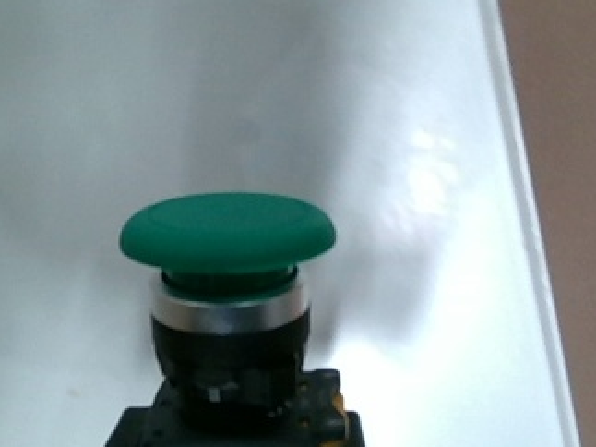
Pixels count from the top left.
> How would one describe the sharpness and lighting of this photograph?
The image is somewhat soft and grainy, with bright glare on the pale surface.
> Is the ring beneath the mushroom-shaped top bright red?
No, it is silver.
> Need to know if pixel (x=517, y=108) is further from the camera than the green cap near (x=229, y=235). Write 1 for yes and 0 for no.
1
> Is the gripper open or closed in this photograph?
That cannot be determined, as no gripper fingers or jaws are clearly visible.
